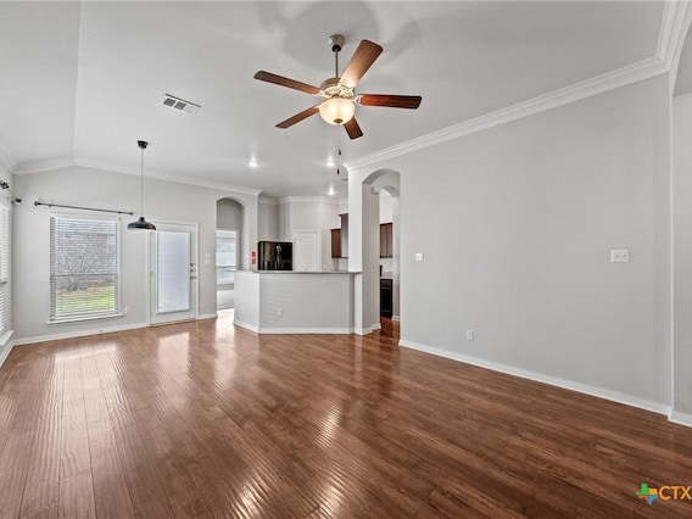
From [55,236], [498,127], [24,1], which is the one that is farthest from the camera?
[55,236]

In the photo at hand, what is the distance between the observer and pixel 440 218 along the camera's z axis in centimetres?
411

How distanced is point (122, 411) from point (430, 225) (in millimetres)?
3859

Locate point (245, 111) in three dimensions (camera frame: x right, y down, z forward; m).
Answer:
(-1.11, -1.63, 3.44)

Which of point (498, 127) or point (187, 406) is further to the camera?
point (498, 127)

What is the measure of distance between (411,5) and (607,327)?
313cm

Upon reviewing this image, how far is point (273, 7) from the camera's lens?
2.03 meters

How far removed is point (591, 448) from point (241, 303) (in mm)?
5433

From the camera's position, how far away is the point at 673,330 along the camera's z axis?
2422mm

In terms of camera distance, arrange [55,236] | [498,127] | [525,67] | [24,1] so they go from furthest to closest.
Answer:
[55,236], [498,127], [525,67], [24,1]

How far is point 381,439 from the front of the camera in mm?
2232

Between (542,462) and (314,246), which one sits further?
(314,246)

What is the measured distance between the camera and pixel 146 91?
3058 mm

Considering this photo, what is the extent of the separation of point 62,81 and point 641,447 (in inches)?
213

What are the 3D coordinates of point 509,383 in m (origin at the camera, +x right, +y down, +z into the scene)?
(1.71, 1.29, 3.21)

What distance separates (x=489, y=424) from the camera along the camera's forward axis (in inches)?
95.0

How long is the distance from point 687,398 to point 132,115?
5.90 m

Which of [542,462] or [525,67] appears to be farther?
[525,67]

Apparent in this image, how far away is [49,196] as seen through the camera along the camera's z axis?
498 centimetres

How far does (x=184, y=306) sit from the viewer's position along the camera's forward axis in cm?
647

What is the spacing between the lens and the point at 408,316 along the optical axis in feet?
14.8

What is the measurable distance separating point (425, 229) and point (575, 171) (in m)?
1.78

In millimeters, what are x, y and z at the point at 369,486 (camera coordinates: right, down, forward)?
(139, 1304, 1775)
